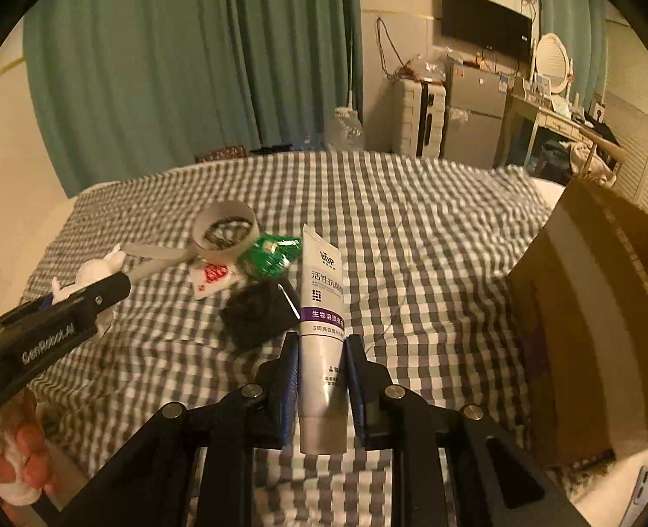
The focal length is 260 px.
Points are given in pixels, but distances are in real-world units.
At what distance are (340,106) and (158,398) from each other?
2058 millimetres

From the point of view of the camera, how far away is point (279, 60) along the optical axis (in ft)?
4.941

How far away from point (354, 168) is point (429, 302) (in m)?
0.266

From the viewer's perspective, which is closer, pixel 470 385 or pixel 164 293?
pixel 470 385

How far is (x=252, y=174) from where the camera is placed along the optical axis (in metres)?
0.425

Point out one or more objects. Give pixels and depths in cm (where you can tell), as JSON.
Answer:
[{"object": "checked cloth", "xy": [430, 225], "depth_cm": 32.3}, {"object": "brown cardboard box", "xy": [588, 311]}]

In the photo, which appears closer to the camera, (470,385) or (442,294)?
(470,385)

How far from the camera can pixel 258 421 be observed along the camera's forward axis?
0.209ft

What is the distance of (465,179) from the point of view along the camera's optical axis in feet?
1.306

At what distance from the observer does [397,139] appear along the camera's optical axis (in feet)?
5.101

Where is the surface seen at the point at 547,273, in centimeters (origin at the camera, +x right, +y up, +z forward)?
(20.2, -0.7, 17.6)

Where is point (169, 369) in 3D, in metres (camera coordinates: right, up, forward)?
(-0.153, -0.103, 0.213)

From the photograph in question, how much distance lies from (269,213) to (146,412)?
0.962 feet

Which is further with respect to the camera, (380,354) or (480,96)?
(480,96)

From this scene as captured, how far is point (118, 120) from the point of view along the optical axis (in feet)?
2.260

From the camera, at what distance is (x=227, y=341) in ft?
0.776

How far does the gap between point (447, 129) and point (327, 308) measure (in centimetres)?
169.4

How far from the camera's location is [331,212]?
348mm
